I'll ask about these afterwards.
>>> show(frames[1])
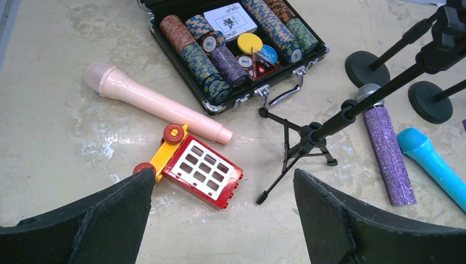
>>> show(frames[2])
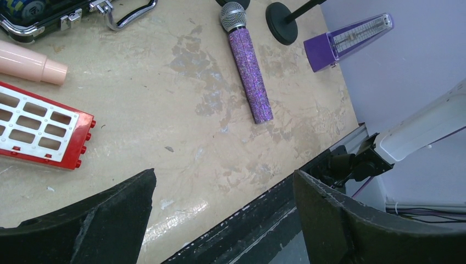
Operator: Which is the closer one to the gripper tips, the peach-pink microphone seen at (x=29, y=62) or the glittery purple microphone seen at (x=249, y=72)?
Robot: The peach-pink microphone.
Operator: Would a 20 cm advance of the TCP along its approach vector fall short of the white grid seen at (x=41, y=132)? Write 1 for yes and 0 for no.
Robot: 0
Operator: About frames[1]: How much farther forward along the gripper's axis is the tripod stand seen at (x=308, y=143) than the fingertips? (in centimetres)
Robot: 12 cm.
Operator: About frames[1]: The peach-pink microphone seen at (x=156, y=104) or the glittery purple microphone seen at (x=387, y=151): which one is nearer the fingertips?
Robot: The peach-pink microphone.
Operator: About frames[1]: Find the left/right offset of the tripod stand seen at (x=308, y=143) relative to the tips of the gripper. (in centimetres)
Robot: Right: 11 cm.
